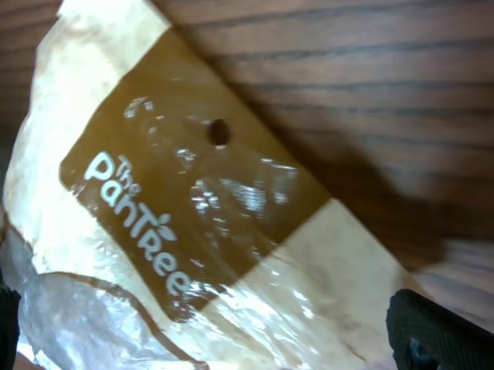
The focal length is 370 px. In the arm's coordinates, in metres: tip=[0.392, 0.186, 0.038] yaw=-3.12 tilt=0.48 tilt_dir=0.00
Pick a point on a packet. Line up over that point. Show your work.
Packet: pixel (193, 267)
Where the gripper would land: (249, 253)
Error right in the picture ≈ -0.017 m
Error up in the picture ≈ -0.010 m
Picture right, in the arm's axes = (cos(yaw), sin(yaw)) = (cos(-3.12), sin(-3.12)) = (-1.000, -0.022)
Picture up, in the arm's axes = (-sin(yaw), cos(yaw)) = (0.022, -1.000)
Move = error right × picture right + error up × picture up = -0.017 × (-1.000, -0.022) + (-0.010) × (0.022, -1.000) = (0.017, 0.010) m
Target = tip + move = (0.392, 0.186) + (0.017, 0.010) = (0.409, 0.196) m
Distance to move = √(0.017² + 0.010²) = 0.01972 m
Lined up already (within 0.02 m)? 0.01972 < 0.02, so yes
